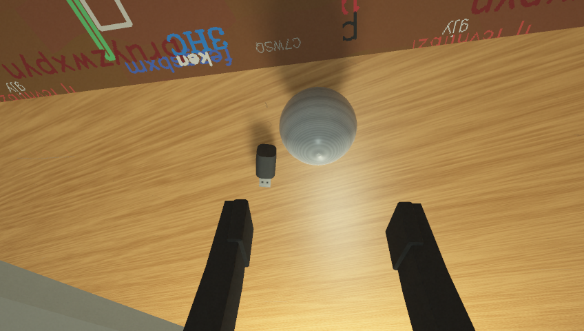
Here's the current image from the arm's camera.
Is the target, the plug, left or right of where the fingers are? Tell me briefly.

Left, as far as I can tell.

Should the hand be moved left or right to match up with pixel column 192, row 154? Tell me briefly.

Pixel column 192, row 154? left.

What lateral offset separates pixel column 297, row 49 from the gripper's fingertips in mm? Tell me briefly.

My estimate is 11 mm left.

